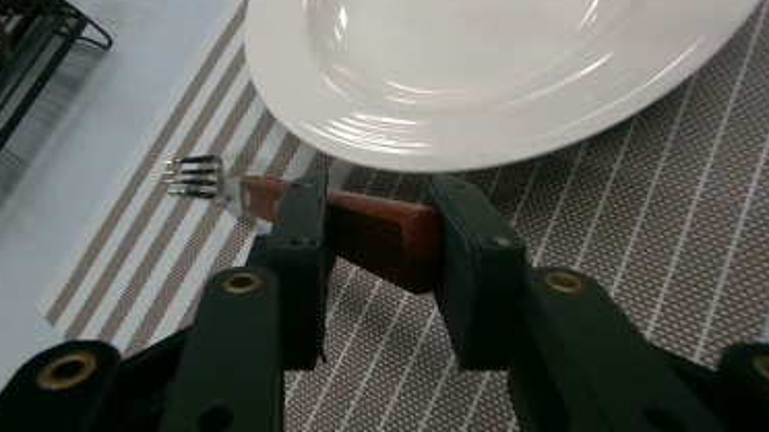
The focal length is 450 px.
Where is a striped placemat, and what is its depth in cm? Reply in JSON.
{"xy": [627, 236], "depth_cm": 15.5}
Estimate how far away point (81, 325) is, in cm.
24.3
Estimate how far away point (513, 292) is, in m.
0.07
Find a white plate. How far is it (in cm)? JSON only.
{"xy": [511, 29], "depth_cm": 19.7}
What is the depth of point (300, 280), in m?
0.08
